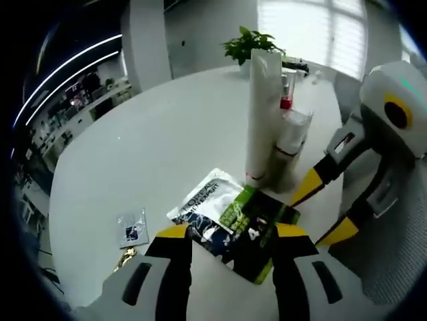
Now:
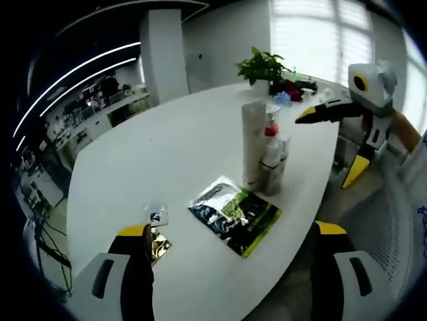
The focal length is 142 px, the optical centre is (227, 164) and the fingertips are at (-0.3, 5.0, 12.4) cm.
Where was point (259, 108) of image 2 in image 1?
[275, 65]
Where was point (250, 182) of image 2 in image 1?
[257, 177]
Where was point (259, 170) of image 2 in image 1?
[271, 159]
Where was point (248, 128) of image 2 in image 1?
[261, 91]
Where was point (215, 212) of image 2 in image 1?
[211, 223]
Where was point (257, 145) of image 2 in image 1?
[271, 120]
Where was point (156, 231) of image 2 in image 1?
[134, 253]
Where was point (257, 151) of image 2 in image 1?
[269, 130]
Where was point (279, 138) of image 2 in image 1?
[299, 111]
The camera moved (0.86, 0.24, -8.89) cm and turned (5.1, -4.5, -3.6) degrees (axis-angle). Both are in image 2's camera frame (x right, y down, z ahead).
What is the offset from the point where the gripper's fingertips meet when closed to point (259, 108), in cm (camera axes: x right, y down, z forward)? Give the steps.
Match in image 1: (275, 65)
Lens distortion: too large to triangulate
Depth ≈ 19.4 cm
Right of the camera ≈ 4.8 cm
Down from the camera ≈ -8.3 cm
From the fingertips = (right, down, depth) − fingertips = (4.8, -8.3, 19.4) − (-0.3, 5.0, 12.4) = (5.1, -13.3, 7.0) cm
Between the fingers? no
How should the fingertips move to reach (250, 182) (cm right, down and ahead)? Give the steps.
Match in image 1: (257, 177)
Lens distortion: small
Without the rotation = (257, 177) rotated by (-5.1, 4.5, 3.6) degrees = (268, 193)
Parallax in x = 268 − 250 = 18 px
Pixels from centre = 268 − 227 = 41 px
Depth = (focal length × move right − pixels from centre × move ahead) ÷ parallax = (142 × 0.86 − 41 × (-8.89)) ÷ 18 = (122.12 − (-364.49)) ÷ 18 = 486.61 ÷ 18 = 27.0 cm
Right of the camera = (x − centre x) × depth ÷ focal length = (250 − 227) × 27.0 ÷ 142 = 4.4 cm
Down from the camera = (y − centre y) × depth ÷ focal length = (182 − 164) × 27.0 ÷ 142 = 3.4 cm
From the fingertips = (right, down, depth) − fingertips = (4.4, 3.4, 27.0) − (-0.3, 5.0, 12.4) = (4.7, -1.6, 14.6) cm
Between the fingers? no
